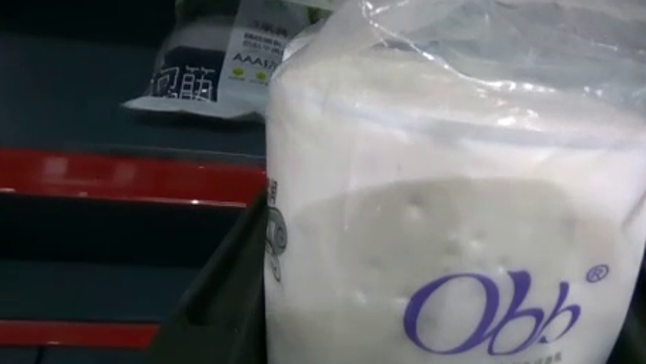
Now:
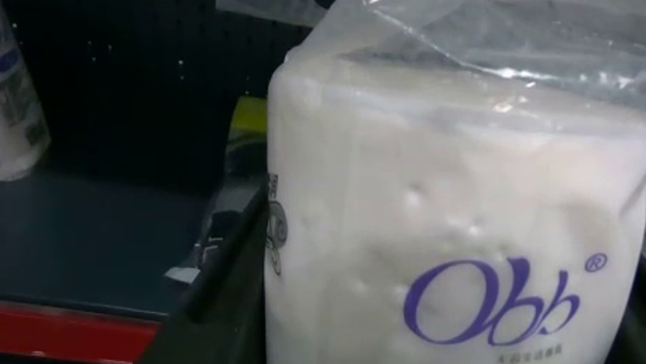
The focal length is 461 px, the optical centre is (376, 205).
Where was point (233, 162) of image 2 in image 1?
[182, 11]
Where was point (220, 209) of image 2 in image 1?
[168, 47]
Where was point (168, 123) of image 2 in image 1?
out of view
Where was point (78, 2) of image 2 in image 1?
out of view
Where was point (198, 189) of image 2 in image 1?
[150, 41]
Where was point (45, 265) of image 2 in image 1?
[7, 110]
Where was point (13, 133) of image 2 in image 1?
out of view
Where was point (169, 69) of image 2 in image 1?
out of view
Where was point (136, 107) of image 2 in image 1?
out of view
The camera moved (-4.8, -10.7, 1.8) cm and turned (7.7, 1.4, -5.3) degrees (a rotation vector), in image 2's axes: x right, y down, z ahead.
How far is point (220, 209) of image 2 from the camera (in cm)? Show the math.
Match in image 1: (168, 47)
Lens distortion: small
With the camera's turn undone = (168, 47) rotated by (-7.7, -1.4, 5.3) degrees = (175, 94)
Disparity in y = 94 - 209 = -115 px
Pixels from centre = 94 - 205 = -111 px
Depth = (focal length * move down - pixels from centre * move ahead) / disparity = (461 * (-10.7) - (-111) * 1.8) / (-115) = (-4932.7 - (-199.8)) / (-115) = -4732.9 / (-115) = 41.2 cm
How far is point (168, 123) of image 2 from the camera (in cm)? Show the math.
Match in image 1: out of view, so can't triangulate
Depth by eye ~ 49.4 cm
